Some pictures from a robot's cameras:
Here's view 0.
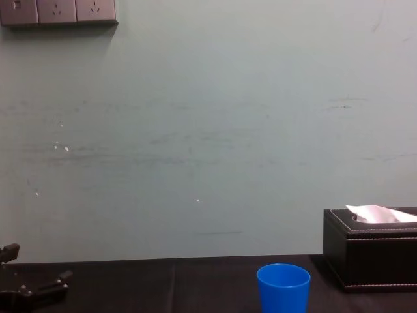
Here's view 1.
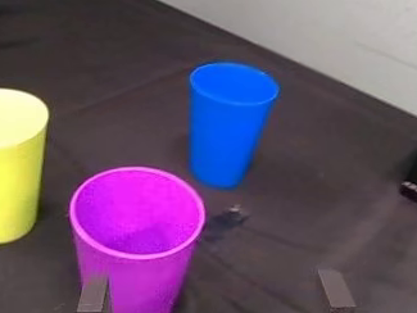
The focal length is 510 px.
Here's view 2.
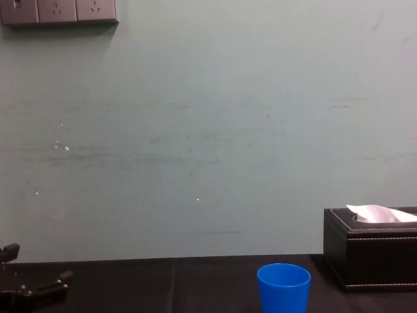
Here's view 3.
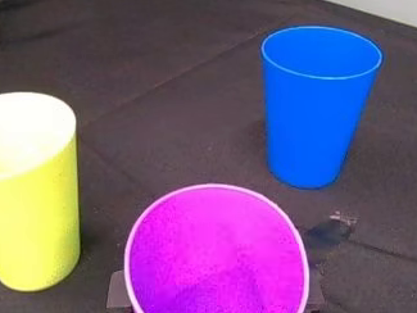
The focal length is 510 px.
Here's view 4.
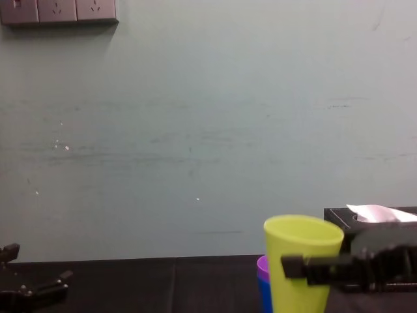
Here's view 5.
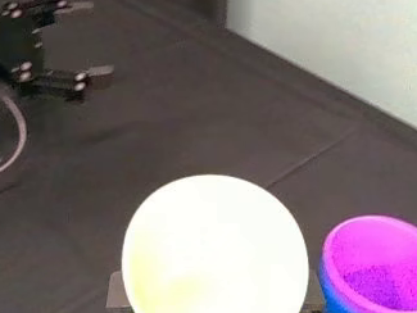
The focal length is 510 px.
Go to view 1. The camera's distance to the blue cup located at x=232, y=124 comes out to 35.2 centimetres.
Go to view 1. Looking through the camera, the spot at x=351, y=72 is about 85.5 centimetres away.
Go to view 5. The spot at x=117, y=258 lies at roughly 38.7 centimetres from the camera.
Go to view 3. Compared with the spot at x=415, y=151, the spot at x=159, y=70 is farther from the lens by 8.4 centimetres.
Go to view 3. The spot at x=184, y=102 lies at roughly 38.2 centimetres from the camera.
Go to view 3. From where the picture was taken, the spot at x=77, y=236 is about 24.9 centimetres away.
